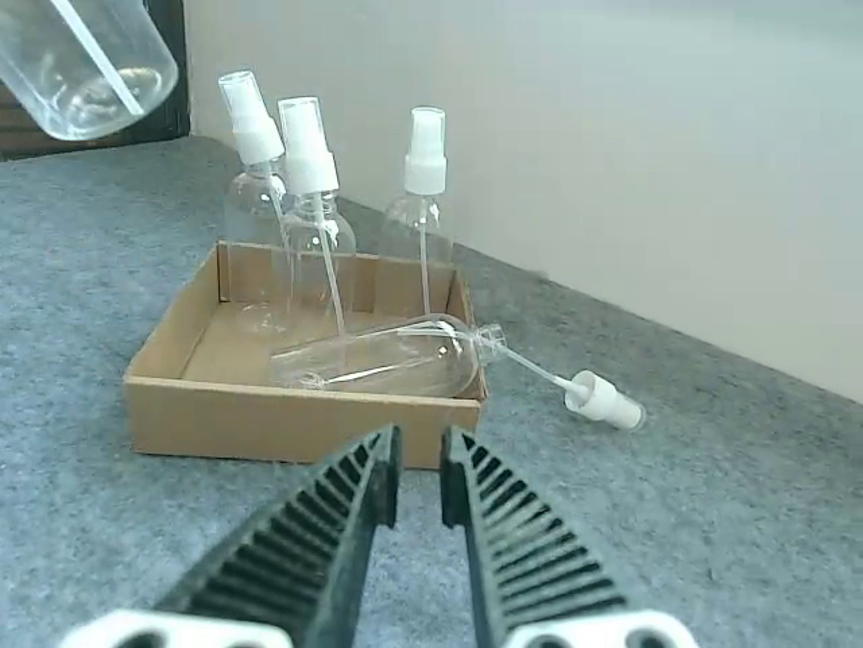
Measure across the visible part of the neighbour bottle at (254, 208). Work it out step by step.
Real size ≈ 14.8 cm
Endpoints: (250, 71), (259, 330)
Apparent size = √((259 − 250)² + (330 − 71)²) = 259 px
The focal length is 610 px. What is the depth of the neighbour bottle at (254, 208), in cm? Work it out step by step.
Distance from the camera = focal length × real size / apparent size = 610 × 14.8 / 259 = 34.9 cm
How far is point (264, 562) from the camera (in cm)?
8.1
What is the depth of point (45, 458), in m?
0.263
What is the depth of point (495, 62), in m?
0.462
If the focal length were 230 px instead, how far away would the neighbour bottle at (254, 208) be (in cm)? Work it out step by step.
Distance from the camera = focal length × real size / apparent size = 230 × 14.8 / 259 = 13.1 cm
